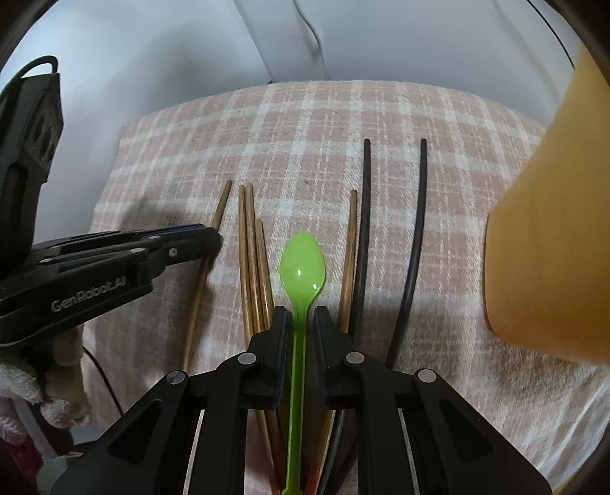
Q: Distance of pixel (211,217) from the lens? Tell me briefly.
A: Pixel (211,217) sits 15.6 centimeters from the camera.
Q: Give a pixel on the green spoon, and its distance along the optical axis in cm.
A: (303,267), 12.6 centimeters
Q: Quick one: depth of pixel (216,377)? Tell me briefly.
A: Looking through the camera, pixel (216,377) is about 6.4 centimeters away.
